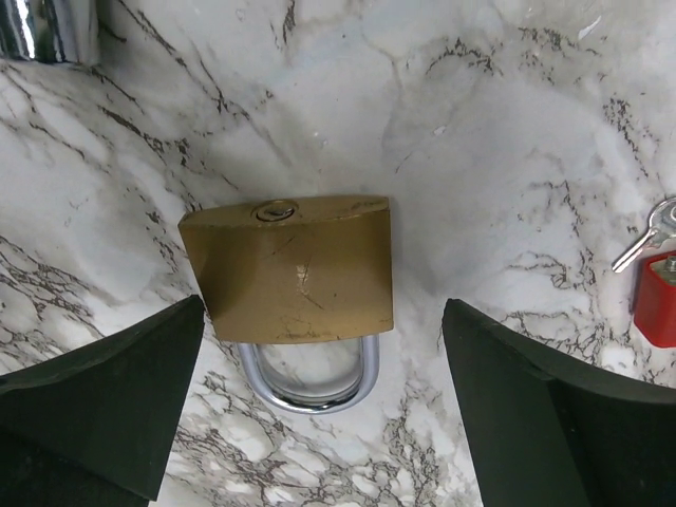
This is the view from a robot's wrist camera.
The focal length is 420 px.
| lateral move to align with the brass padlock at (289, 269) | Left: 10 millimetres |
| camera range to the red padlock at (656, 300) | 144 millimetres |
| the small silver key at (658, 227) lateral displacement from the fingertips | Right: 118 millimetres |
| the small silver key at (658, 227) approach depth from fingertips | 19 millimetres |
| the red padlock at (656, 300) left-right relation to gripper | Right |
